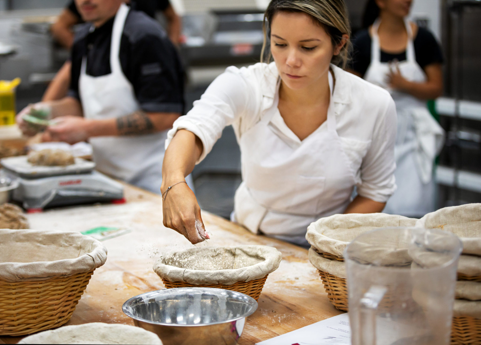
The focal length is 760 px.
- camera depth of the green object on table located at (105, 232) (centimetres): 198
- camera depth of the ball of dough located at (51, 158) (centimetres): 230
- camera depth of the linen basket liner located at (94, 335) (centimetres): 123
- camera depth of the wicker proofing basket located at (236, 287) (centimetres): 144
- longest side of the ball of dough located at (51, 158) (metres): 0.15
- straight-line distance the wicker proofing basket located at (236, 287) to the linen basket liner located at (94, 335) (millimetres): 312
